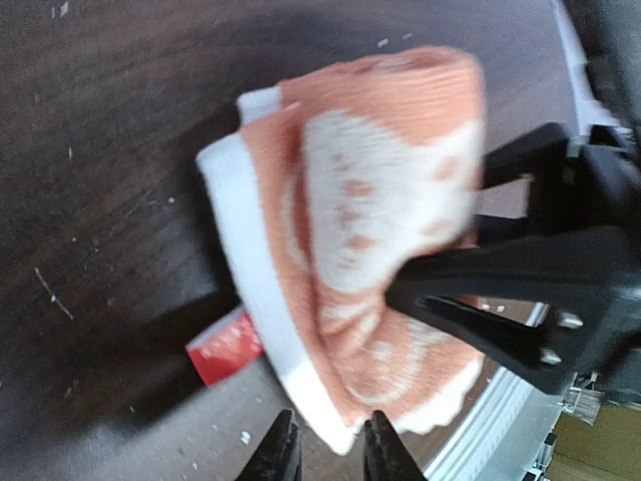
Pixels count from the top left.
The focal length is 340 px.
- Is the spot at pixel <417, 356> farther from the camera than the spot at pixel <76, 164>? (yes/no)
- Yes
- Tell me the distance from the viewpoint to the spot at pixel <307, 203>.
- Roughly 9.3cm
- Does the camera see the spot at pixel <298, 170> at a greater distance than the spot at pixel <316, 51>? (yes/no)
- No
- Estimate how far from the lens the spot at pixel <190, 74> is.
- Roughly 8.9cm
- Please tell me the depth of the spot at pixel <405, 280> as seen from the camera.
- Roughly 10.1cm
